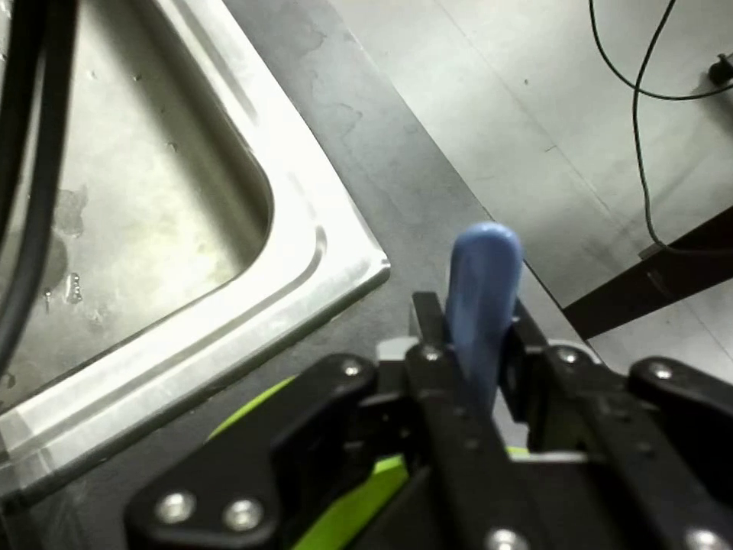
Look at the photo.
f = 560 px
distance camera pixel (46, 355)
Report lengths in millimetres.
405mm

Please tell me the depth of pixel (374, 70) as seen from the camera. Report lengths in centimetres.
33.1cm

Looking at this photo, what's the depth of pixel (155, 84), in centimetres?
45.4cm

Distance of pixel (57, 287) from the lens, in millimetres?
420mm

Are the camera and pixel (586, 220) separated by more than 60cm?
Yes

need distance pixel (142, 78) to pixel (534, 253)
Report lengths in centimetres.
99.4cm

